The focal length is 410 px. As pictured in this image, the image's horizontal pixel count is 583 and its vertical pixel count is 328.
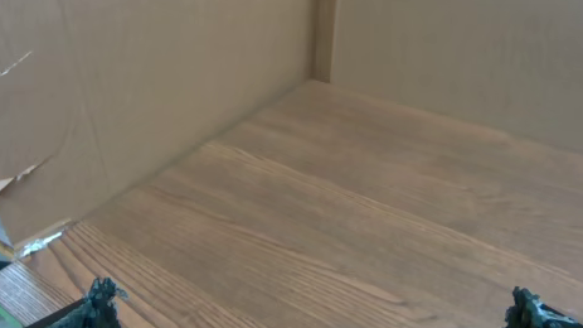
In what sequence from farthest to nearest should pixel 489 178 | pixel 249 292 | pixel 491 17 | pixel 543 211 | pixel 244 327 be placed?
1. pixel 491 17
2. pixel 489 178
3. pixel 543 211
4. pixel 249 292
5. pixel 244 327

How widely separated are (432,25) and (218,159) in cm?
52.3

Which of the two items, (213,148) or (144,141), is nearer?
(144,141)

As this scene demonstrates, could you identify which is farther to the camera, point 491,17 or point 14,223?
point 491,17

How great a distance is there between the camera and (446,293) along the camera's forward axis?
50.5 centimetres

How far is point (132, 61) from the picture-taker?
616mm

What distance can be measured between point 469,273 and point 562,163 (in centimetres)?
39.0

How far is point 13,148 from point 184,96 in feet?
0.91

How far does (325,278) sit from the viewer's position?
1.735 ft

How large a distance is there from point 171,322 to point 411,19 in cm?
74.3

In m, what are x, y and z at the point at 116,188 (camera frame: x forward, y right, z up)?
(0.664, -0.276, -0.039)

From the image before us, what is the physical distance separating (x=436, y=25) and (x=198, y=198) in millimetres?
597

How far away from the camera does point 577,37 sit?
71.3 centimetres

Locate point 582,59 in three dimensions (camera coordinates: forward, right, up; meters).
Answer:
(0.724, 0.540, 0.193)

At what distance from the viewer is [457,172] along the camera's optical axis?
0.73 metres

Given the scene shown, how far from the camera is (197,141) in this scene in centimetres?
79.2

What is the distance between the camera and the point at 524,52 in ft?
2.54

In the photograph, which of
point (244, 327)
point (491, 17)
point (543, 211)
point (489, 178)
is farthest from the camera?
point (491, 17)

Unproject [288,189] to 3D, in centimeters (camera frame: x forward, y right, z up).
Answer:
(68.4, -0.3, -4.3)

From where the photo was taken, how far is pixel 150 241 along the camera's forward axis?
23.03 inches

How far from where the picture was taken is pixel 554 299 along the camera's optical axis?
49.3cm

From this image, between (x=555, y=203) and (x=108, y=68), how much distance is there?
0.73m
